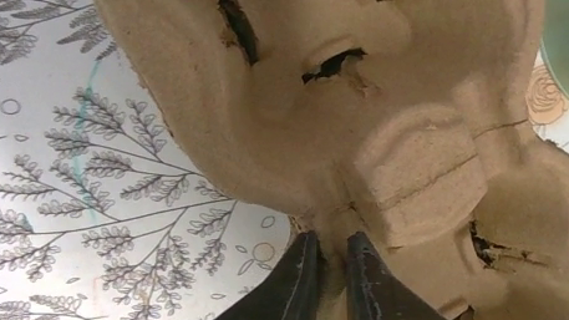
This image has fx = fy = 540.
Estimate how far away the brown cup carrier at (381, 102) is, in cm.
14.5
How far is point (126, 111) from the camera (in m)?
0.204
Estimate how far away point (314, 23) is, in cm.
15.6
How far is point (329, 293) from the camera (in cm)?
14.6
